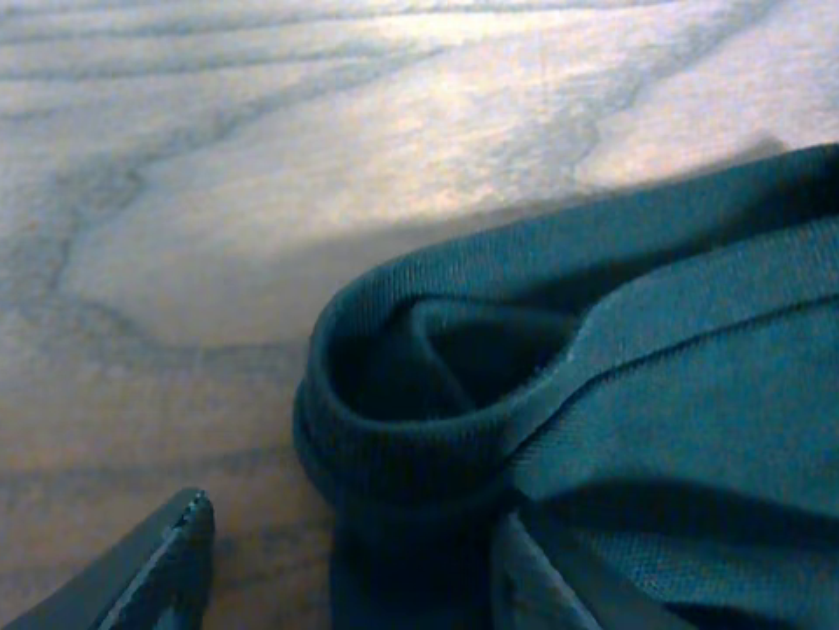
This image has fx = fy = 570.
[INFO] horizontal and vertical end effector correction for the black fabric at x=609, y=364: Right: 5 cm, up: 2 cm
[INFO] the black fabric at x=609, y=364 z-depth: 10 cm
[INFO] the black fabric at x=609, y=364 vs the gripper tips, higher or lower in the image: Higher
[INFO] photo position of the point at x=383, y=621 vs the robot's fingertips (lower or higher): Lower
